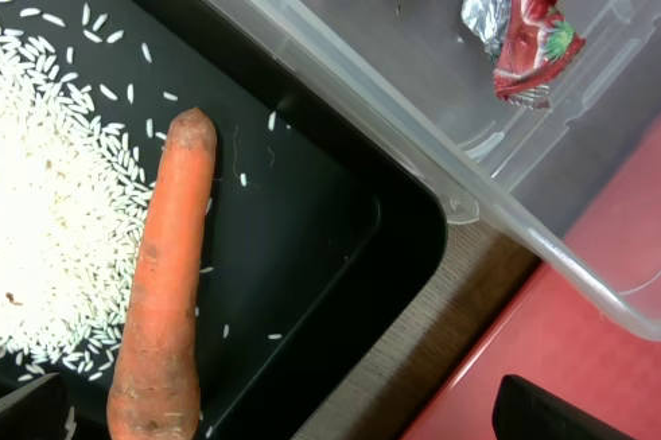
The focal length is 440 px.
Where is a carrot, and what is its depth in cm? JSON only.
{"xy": [152, 409], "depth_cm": 17.0}
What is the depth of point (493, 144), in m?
0.193
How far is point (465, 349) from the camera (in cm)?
23.8
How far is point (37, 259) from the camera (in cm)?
17.6
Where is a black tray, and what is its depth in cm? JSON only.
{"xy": [326, 236], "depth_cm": 19.7}
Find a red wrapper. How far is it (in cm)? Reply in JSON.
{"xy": [544, 42], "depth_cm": 15.7}
